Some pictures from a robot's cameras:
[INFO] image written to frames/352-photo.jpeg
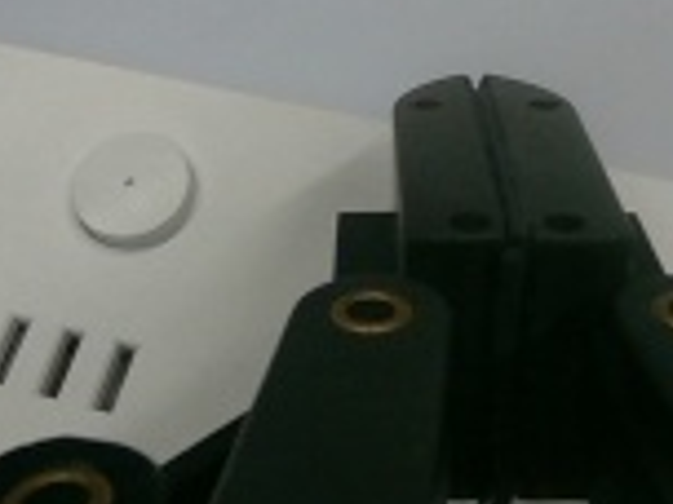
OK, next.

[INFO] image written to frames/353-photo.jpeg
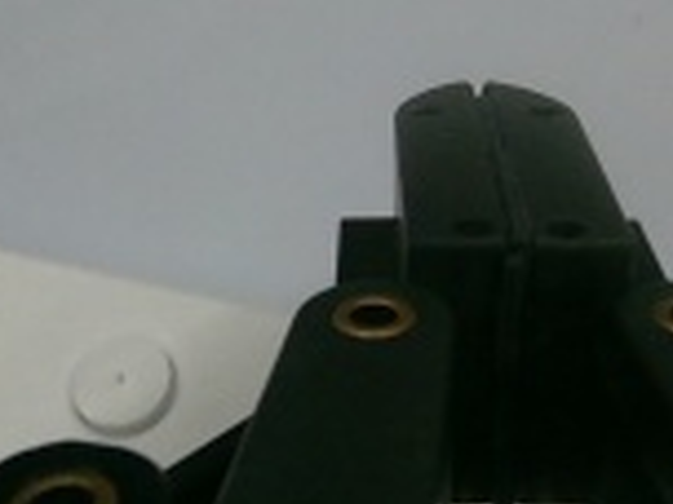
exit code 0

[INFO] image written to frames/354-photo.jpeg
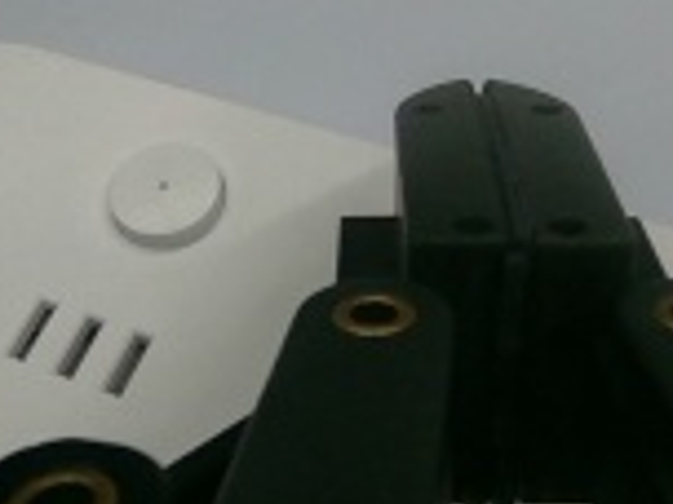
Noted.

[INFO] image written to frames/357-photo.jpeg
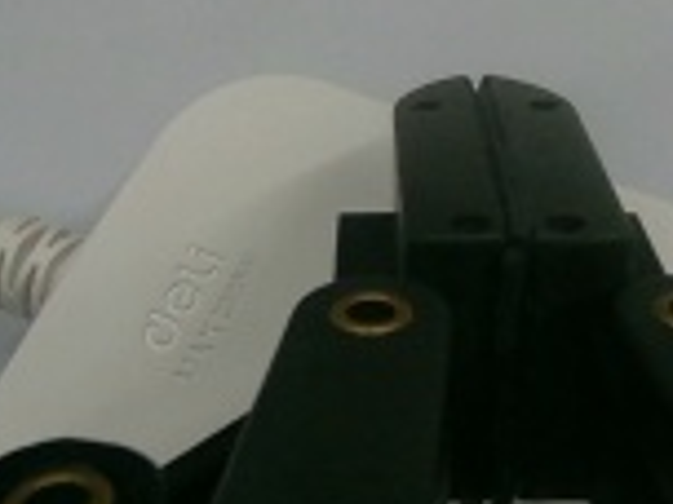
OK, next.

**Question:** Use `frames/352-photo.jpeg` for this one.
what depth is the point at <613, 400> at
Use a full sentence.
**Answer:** The distance from the camera to the point at <613, 400> comes out to 3.0 inches.

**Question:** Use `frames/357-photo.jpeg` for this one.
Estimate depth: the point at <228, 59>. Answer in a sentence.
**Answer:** The distance between the lens and the point at <228, 59> is 6.5 inches.

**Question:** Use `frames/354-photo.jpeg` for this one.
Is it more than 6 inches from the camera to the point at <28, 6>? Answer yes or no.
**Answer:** yes

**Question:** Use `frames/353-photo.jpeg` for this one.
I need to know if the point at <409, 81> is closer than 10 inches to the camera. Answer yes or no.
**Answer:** yes

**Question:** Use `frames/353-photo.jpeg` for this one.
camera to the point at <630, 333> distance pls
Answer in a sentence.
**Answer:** Along the camera's viewing axis, the point at <630, 333> is 2.9 inches out.

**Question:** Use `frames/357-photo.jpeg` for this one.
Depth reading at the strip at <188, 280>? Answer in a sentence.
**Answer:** The strip at <188, 280> lies at roughly 4.4 inches from the camera.

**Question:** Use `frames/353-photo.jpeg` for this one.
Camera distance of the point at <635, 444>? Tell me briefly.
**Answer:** The depth of the point at <635, 444> is 2.9 inches.

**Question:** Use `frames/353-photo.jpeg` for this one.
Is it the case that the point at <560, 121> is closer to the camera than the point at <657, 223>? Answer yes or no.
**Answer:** yes

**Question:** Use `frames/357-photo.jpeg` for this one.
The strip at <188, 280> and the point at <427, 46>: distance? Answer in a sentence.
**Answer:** As the crow flies, the strip at <188, 280> to the point at <427, 46> is 2.9 inches.

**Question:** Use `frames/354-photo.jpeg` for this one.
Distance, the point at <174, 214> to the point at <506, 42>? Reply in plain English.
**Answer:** Straight-line distance, the point at <174, 214> to the point at <506, 42>: 3.3 inches.

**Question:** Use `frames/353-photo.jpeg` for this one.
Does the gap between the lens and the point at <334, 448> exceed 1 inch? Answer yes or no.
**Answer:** yes

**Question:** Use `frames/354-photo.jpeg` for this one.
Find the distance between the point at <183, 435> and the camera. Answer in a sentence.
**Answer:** The distance between the lens and the point at <183, 435> is 4.2 inches.

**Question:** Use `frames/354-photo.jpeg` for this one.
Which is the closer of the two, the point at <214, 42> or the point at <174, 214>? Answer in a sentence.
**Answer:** Comparing how far the point at <214, 42> and the point at <174, 214> are from the camera, the nearer is the point at <174, 214>.

